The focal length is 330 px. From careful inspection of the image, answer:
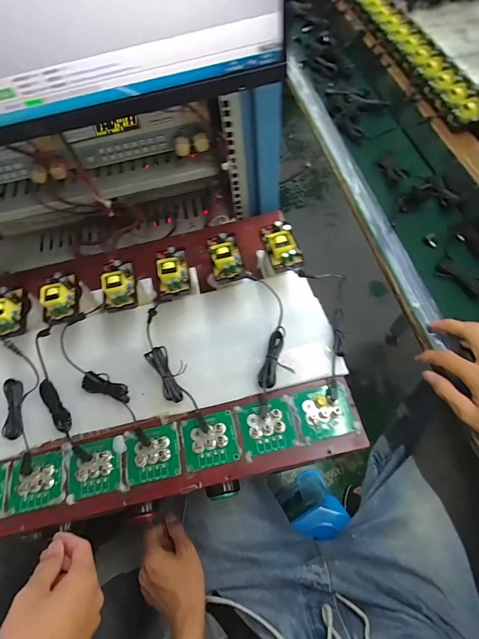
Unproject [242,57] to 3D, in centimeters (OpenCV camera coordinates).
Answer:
(0.2, -23.7, 29.9)

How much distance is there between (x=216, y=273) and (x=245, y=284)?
0.229 ft

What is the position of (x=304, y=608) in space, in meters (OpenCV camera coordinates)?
(0.090, 0.399, 0.456)

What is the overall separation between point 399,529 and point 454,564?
7.4cm

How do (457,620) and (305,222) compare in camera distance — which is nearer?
(457,620)

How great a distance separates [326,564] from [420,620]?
0.12 metres

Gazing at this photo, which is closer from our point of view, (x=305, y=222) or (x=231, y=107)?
(x=231, y=107)

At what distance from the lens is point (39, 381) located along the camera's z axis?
44.1 centimetres

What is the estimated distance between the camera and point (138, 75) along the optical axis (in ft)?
0.97

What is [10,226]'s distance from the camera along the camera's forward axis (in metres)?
0.66

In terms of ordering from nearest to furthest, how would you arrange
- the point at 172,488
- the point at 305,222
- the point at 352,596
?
the point at 172,488
the point at 352,596
the point at 305,222

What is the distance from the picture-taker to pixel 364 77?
769 millimetres

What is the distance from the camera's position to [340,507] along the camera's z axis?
0.64 m

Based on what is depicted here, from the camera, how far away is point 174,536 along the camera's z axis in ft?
1.64

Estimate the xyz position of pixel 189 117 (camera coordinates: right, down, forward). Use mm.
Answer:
(-74, -297, 484)

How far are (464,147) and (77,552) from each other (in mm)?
795

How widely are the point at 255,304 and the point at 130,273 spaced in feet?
0.58

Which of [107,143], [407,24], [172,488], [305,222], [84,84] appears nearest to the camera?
[84,84]

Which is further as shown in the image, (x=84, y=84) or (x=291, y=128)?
(x=291, y=128)

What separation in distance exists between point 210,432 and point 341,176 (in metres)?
0.51

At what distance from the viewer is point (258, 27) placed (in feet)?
0.93

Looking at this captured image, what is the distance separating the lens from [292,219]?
1.53 meters

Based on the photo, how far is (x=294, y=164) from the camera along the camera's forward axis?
1.79 m
